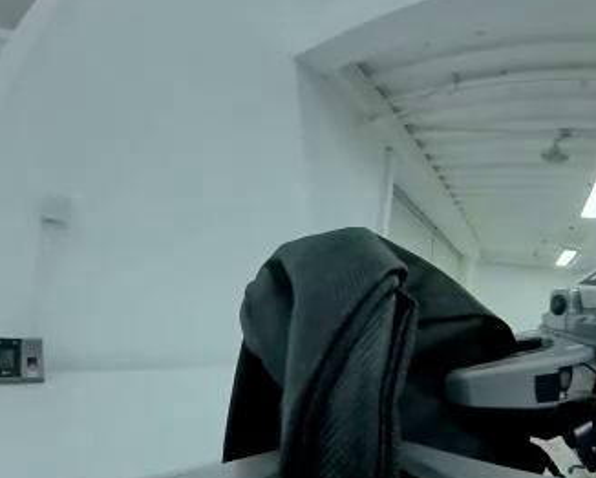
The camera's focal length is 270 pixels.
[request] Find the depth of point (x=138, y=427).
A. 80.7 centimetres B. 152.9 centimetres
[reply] A
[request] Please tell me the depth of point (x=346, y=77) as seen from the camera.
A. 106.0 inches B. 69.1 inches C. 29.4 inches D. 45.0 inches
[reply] B
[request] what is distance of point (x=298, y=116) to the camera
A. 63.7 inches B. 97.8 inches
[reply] A
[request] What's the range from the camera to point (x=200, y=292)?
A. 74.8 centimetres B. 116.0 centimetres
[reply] B
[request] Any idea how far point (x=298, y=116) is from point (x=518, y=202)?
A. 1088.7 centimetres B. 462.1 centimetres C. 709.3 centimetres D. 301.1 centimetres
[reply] D
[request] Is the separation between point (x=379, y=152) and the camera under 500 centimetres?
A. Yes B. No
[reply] A
